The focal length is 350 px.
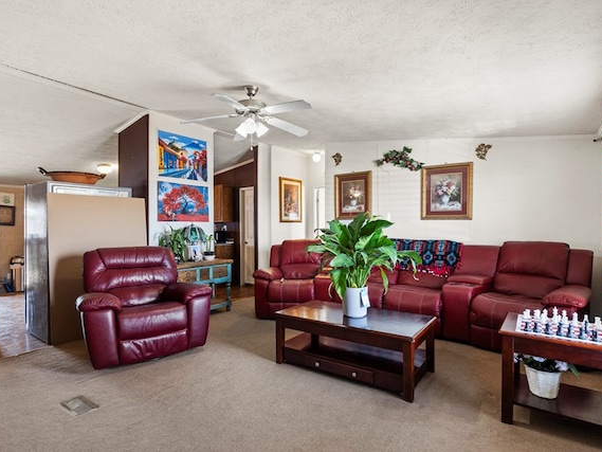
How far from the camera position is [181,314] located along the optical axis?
310 centimetres

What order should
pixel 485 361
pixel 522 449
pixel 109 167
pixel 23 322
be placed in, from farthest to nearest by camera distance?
1. pixel 109 167
2. pixel 23 322
3. pixel 485 361
4. pixel 522 449

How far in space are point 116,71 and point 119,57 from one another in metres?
0.32

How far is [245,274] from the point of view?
6.92 m

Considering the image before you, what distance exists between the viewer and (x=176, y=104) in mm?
3944

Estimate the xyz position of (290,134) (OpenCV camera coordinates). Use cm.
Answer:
(-16, -138, 529)

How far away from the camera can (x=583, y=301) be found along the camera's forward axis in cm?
291

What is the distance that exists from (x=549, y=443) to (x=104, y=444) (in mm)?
2457

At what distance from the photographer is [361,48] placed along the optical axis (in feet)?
8.05

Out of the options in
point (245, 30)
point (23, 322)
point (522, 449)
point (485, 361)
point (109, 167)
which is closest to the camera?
point (522, 449)

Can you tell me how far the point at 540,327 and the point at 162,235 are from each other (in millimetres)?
4092

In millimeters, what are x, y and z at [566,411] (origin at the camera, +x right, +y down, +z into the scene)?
(1513, 1056, 2011)

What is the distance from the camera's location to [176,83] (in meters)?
3.26

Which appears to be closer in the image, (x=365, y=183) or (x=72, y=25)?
(x=72, y=25)

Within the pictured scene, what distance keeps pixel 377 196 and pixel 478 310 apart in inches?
92.0

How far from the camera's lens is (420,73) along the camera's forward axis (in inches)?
111

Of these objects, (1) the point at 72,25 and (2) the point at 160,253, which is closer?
(1) the point at 72,25

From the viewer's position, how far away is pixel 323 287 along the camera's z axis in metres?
4.36

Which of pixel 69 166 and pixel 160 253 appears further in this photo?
pixel 69 166

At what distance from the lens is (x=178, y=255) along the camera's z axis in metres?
4.54

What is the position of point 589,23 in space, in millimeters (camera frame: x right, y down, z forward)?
(1632, -1142, 1997)

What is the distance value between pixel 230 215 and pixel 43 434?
533 centimetres

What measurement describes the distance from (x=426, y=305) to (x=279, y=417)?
2122mm
